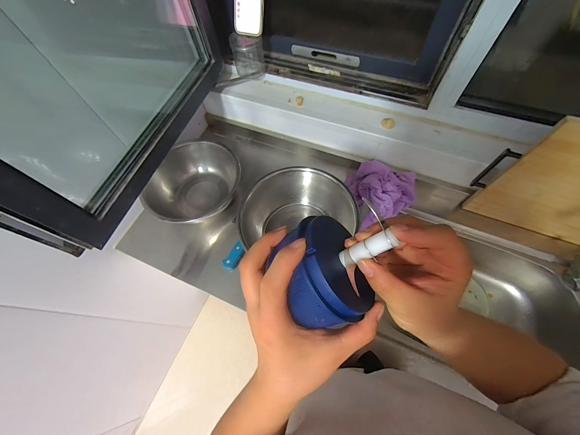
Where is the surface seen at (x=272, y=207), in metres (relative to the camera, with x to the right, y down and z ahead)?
(-0.043, -0.025, 0.619)

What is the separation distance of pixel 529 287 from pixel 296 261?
2.740 ft

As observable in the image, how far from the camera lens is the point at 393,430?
0.207m

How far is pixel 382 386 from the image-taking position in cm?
27.7

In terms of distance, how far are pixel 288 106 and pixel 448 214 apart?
21.95 inches

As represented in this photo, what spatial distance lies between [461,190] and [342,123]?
1.182ft

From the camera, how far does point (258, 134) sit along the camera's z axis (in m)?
0.798

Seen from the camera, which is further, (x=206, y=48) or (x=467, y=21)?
(x=206, y=48)

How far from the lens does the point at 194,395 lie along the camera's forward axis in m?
1.142

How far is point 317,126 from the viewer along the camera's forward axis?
2.266 ft

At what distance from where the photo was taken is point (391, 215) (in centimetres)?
65.7

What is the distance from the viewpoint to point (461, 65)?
1.632ft

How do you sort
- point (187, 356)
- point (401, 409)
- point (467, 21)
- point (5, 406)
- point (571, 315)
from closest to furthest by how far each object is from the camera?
point (401, 409)
point (467, 21)
point (571, 315)
point (5, 406)
point (187, 356)

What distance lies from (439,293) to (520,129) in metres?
0.608

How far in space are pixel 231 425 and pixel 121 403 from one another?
1.525 m

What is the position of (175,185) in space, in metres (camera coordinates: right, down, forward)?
(-0.326, -0.091, 0.695)

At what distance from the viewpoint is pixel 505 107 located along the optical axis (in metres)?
0.583

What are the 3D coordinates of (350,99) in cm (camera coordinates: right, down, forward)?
(16.5, -32.1, 66.1)

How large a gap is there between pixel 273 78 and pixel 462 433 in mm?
784

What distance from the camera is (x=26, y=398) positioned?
886mm

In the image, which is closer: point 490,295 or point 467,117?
point 467,117

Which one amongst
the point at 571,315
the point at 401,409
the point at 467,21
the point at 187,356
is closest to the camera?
the point at 401,409

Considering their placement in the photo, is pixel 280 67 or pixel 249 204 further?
pixel 280 67
